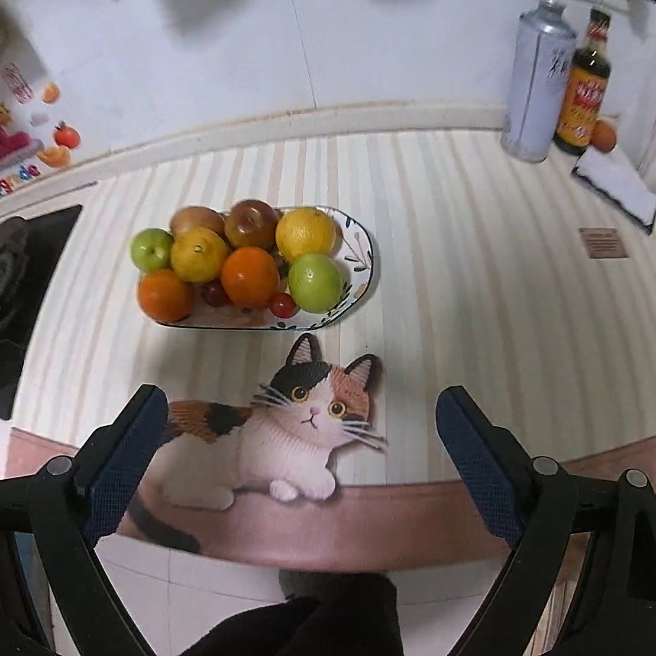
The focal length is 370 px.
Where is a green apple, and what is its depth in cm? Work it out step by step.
Pixel: (314, 280)
Edges: (297, 260), (333, 305)
Size in the image = sqrt((333 - 297)**2 + (305 - 260)**2) = 58 px
Physical size ~ 5.4 cm
Depth = focal length * physical size / size in the image = 370 * 5.4 / 58 = 34.4 cm
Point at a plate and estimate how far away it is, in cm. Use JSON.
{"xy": [354, 254], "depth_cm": 39.3}
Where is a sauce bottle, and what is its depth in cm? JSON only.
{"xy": [584, 109], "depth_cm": 35.8}
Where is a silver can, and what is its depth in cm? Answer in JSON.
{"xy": [544, 40], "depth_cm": 27.9}
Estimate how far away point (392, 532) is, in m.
0.259
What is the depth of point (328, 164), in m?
0.498
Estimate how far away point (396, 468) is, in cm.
28.9
